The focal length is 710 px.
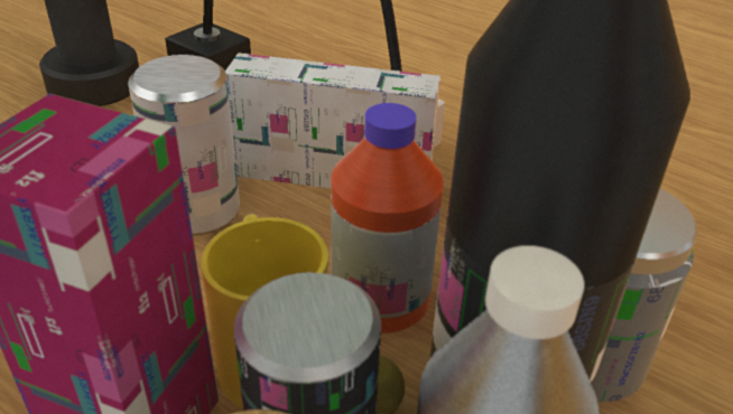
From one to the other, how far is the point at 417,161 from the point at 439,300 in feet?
0.33

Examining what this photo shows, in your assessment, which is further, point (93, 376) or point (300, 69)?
point (300, 69)

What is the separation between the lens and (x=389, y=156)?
413 millimetres

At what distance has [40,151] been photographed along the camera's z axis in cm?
29.5

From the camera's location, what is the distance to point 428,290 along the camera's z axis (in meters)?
0.48

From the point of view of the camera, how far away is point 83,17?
65.7cm

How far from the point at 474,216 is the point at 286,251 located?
16.8cm

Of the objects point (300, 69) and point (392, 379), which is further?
point (300, 69)

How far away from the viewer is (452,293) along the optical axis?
33.2 cm

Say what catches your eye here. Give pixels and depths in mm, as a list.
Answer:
- box (314,114): 561 mm
- can (314,358): 304 mm
- bottle (387,216): 415 mm

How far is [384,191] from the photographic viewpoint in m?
0.41

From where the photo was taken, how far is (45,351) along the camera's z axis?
0.33m

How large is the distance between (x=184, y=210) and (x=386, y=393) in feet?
0.51

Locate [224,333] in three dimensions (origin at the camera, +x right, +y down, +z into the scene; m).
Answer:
(-0.077, 0.069, 0.393)

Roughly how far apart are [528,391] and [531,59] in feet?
0.38

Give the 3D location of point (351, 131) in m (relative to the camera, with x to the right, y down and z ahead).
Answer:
(-0.012, -0.060, 0.564)

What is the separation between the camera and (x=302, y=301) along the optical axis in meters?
0.33
